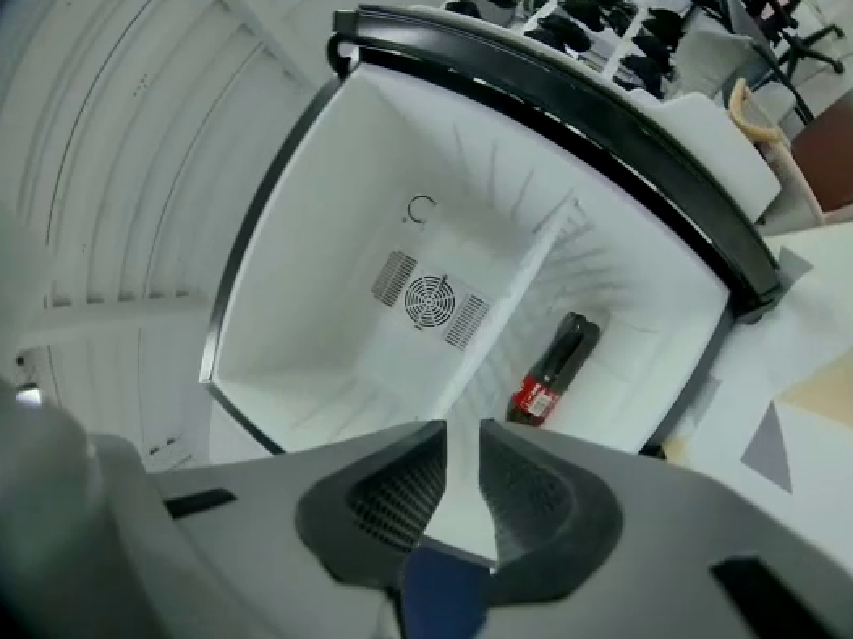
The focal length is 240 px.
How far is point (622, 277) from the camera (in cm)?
26.8
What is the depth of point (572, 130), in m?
0.150
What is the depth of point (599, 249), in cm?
25.3
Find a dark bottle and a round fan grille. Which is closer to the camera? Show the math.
Dark bottle: pixel (577, 338), depth ≈ 33.1 cm
Round fan grille: pixel (429, 295), depth ≈ 37.8 cm
Comparison: 33.1 < 37.8
Answer: dark bottle
